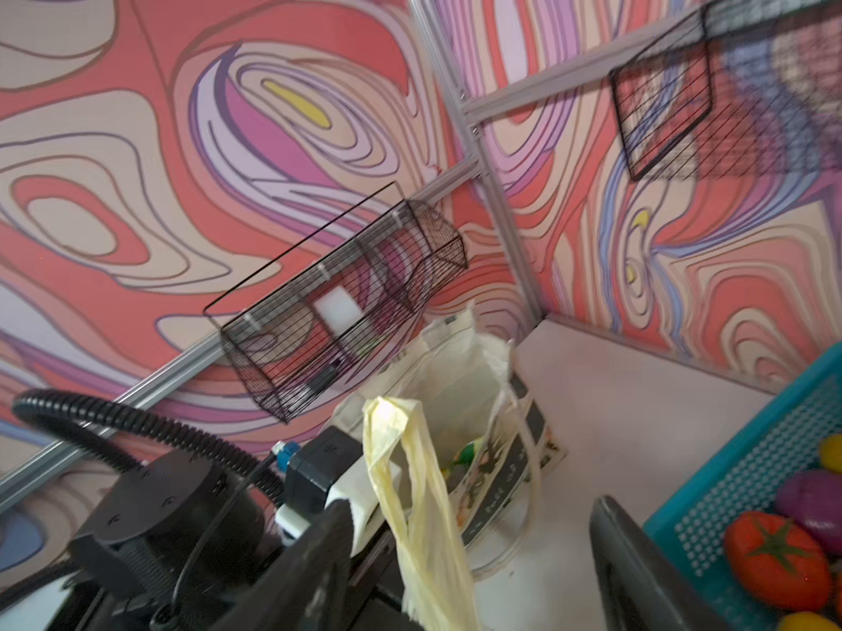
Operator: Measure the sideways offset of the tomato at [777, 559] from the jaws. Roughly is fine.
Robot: Just about 28 centimeters to the right.
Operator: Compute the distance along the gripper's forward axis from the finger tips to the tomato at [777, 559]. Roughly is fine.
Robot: 13 centimeters.
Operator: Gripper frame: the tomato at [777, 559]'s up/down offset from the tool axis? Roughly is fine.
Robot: Nudge it 25 centimeters down.
